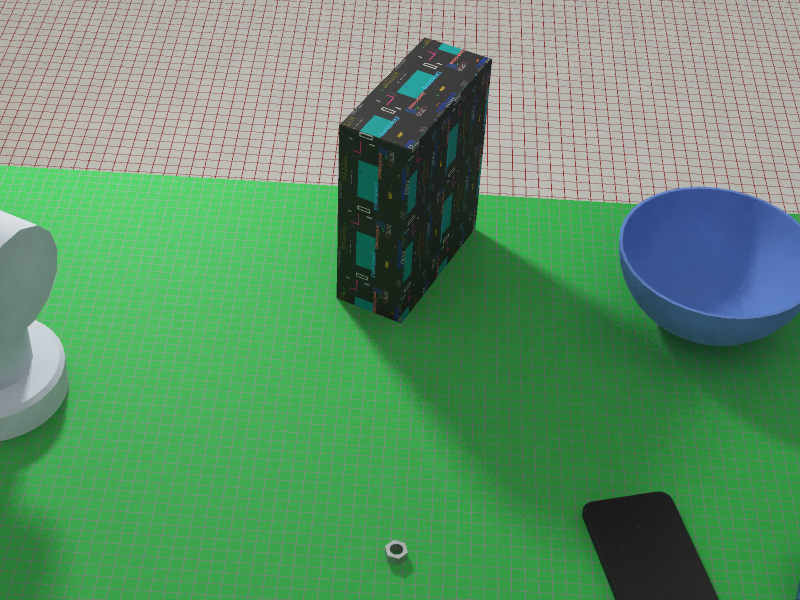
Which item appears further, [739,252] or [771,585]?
[739,252]

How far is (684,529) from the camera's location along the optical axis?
44.65 inches

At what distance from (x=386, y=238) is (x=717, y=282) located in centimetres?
33.1

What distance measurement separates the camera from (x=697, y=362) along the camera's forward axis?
4.209 ft

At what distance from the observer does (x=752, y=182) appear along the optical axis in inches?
104.91

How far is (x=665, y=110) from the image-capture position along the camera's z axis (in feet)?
9.259

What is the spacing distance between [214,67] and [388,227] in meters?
1.718

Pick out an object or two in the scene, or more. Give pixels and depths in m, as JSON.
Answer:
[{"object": "nut", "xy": [396, 547], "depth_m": 1.115}]

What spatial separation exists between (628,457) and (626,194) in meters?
1.479

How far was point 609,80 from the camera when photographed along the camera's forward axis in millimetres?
2890

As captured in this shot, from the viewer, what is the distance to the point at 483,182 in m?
2.632

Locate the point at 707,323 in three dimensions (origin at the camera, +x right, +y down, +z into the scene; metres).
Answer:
(0.262, 0.020, 1.226)

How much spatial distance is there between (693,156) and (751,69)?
0.342m

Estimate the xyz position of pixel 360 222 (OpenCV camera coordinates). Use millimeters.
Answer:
(-34, -67, 1249)

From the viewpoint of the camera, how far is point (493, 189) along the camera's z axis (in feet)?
8.591

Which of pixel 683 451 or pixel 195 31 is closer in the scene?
pixel 683 451

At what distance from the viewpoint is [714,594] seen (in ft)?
3.575

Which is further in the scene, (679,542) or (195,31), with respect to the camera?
(195,31)
